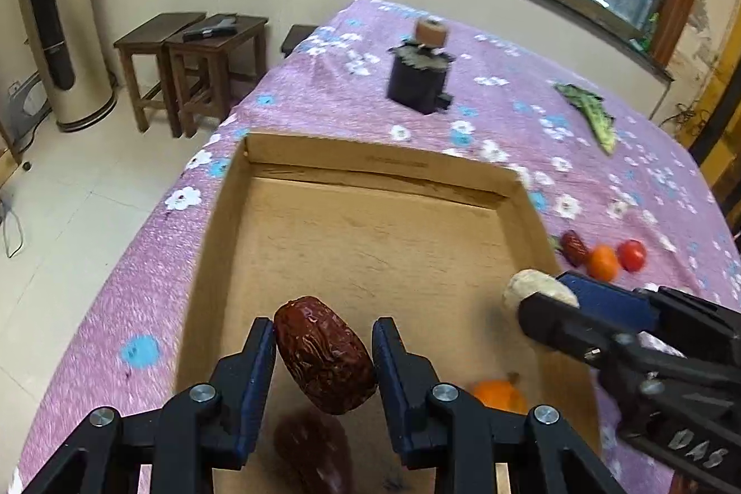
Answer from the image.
Compared with the dark brown date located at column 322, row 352, is the cardboard box located at column 422, row 238 farther from the camera or closer to it?
Farther

Compared with 4 centimeters, is the dark brown date wider?
Nope

The cardboard box located at column 422, row 238 remains still. In the picture, must the dark brown date travel down or up to get to it?
Up

